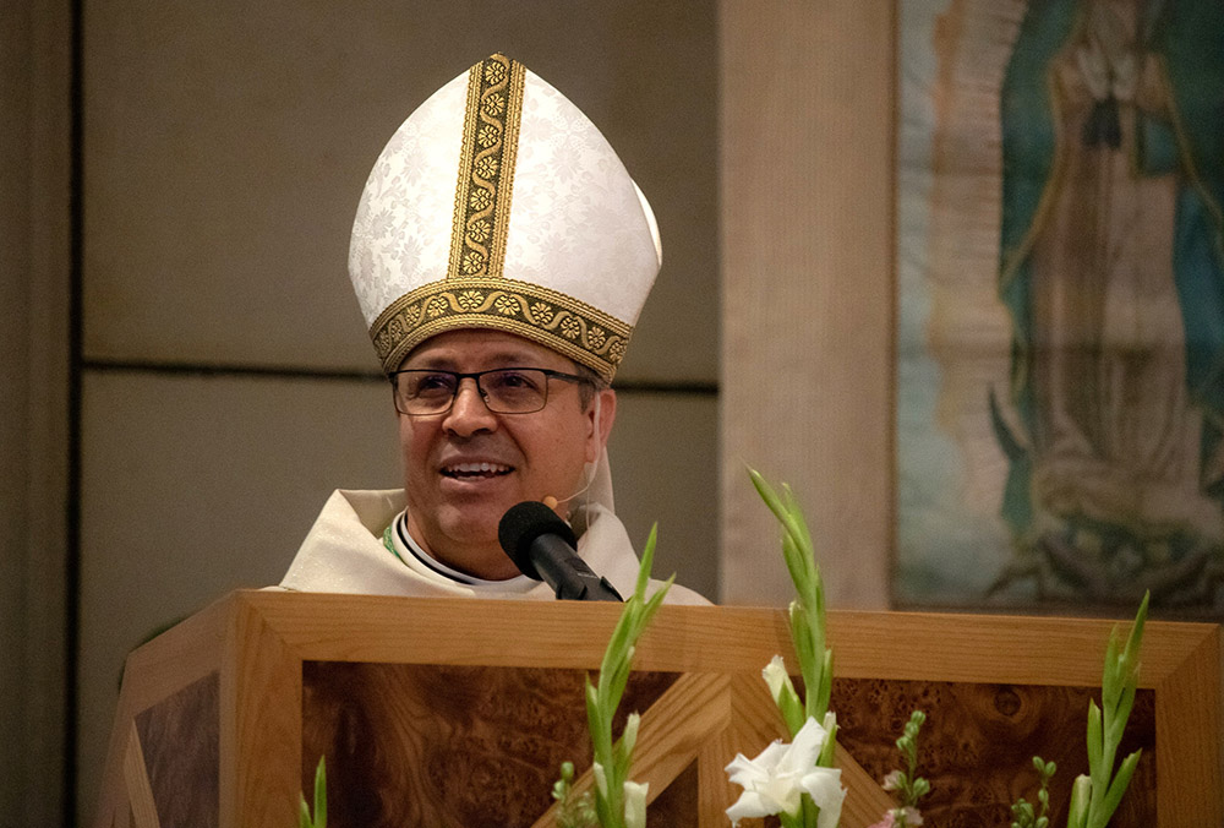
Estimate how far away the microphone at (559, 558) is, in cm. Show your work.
Edges: (501, 519), (622, 600)
Actual size across the view ~ 10.2 cm
Apparent size = sqrt((622 - 501)**2 + (600 - 519)**2) = 146 px
Focal length ~ 6460 px
Distance = focal length * actual size / apparent size = 6460 * 10.2 / 146 = 451.3 cm
